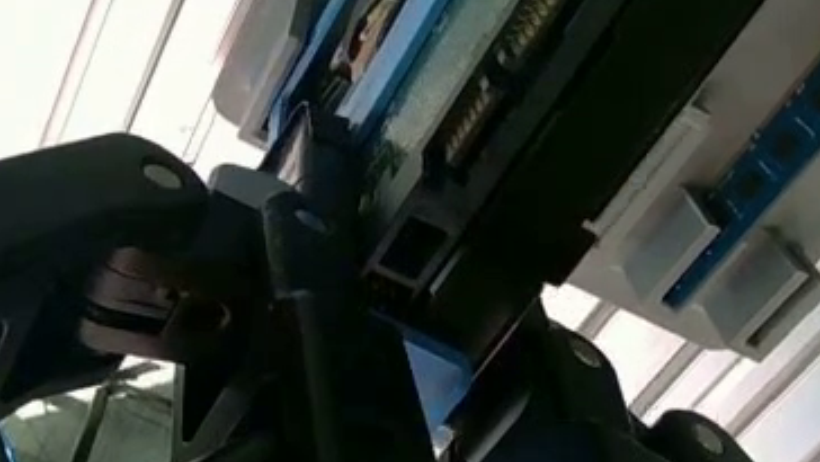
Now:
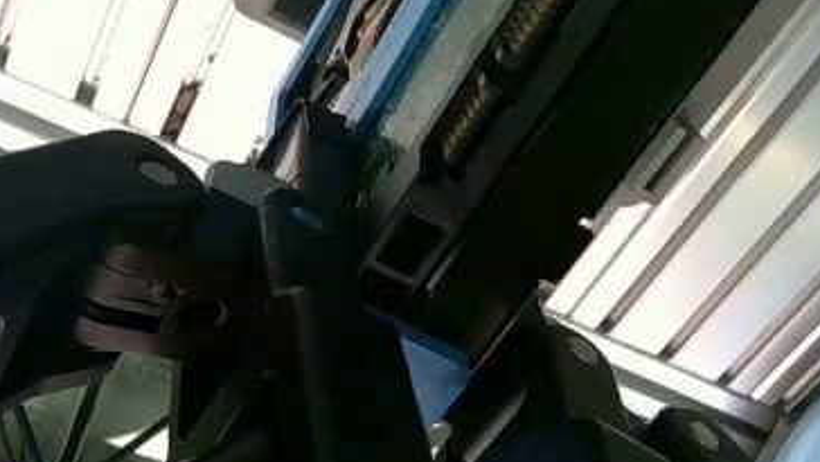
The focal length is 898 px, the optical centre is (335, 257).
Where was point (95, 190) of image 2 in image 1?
on the gripper
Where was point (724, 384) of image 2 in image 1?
out of view
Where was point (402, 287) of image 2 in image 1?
moved
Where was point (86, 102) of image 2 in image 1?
hidden
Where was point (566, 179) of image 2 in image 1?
on the gripper
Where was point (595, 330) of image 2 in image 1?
out of view
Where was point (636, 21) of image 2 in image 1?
moved
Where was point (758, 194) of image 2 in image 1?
out of view
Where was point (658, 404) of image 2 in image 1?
out of view
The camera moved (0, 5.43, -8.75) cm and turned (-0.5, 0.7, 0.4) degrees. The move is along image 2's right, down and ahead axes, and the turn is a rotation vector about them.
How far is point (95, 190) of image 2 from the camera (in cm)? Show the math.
In image 1: it moves with the camera, so can't triangulate
Depth by eye ≈ 10.1 cm
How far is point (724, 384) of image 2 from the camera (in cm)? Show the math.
In image 1: out of view, so can't triangulate
Depth by eye ≈ 48.6 cm
